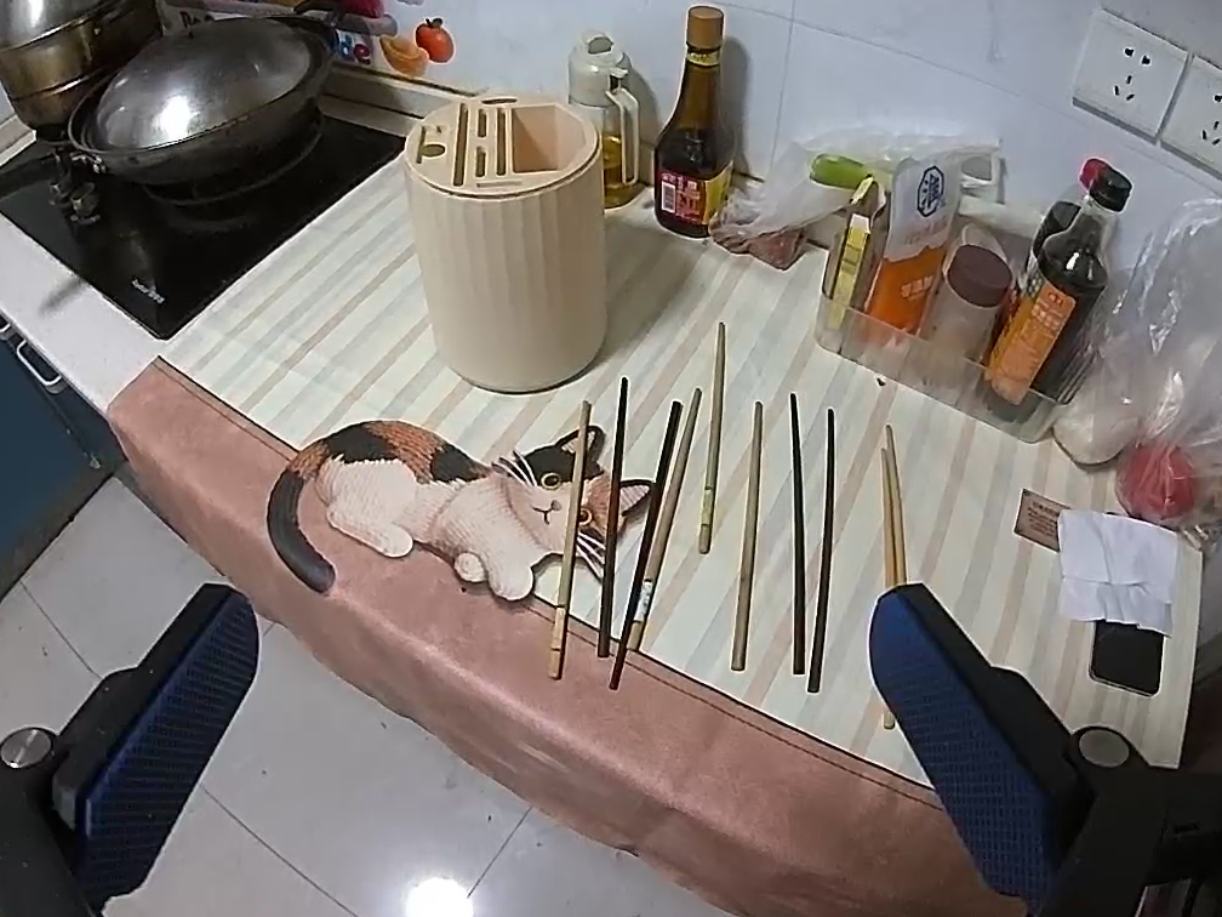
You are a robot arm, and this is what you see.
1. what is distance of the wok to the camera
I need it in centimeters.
About 71 centimetres.
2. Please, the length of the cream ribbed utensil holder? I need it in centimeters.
About 24 centimetres.
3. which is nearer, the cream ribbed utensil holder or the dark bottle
The cream ribbed utensil holder.
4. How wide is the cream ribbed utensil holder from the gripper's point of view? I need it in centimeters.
About 14 centimetres.
